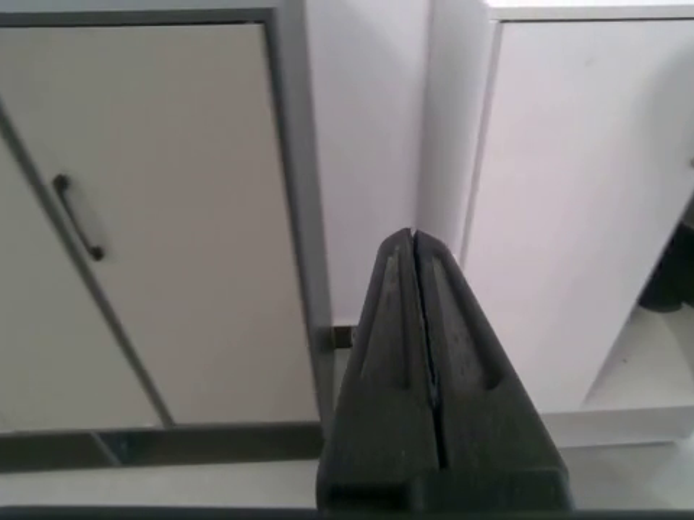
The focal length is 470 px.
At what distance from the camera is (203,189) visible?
0.55 metres

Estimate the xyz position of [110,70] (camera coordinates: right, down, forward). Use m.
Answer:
(-0.225, -0.182, 0.461)

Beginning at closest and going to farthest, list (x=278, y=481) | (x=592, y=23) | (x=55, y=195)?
(x=592, y=23), (x=55, y=195), (x=278, y=481)

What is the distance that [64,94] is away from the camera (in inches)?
18.73

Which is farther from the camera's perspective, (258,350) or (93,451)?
(93,451)

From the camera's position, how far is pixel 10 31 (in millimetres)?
439

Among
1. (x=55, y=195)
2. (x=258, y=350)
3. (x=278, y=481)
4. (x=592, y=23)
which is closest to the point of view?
(x=592, y=23)

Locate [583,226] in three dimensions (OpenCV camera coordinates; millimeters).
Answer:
(304, -44, 584)

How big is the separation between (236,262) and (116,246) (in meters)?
0.14

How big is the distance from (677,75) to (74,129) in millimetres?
626

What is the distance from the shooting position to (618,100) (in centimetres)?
47.9

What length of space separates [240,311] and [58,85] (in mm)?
342

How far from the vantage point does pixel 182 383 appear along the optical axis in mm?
778

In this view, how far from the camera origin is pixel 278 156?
1.718 feet

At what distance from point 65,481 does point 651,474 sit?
117.3 centimetres

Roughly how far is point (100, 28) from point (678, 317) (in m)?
1.08

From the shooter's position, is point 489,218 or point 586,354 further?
point 586,354

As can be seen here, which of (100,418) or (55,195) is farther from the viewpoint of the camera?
(100,418)

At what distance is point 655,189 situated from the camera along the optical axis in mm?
551

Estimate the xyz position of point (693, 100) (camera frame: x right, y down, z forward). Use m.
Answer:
(0.373, -0.172, 0.480)

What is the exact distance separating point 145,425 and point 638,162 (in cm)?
87.4

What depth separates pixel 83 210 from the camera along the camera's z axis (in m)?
0.56

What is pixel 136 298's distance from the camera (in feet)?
2.14
